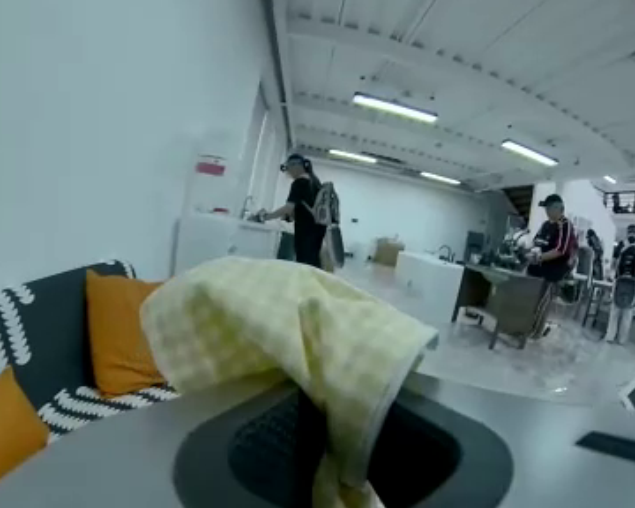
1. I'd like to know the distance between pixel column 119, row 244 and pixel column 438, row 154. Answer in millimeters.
4929 mm.
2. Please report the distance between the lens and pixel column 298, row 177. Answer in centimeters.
241.1 cm.
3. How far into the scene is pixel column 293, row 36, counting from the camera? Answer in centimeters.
218.5 cm.
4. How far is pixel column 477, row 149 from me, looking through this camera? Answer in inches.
161.2 in.
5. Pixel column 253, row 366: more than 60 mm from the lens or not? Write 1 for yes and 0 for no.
1
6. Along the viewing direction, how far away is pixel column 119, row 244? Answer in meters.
0.898 m.
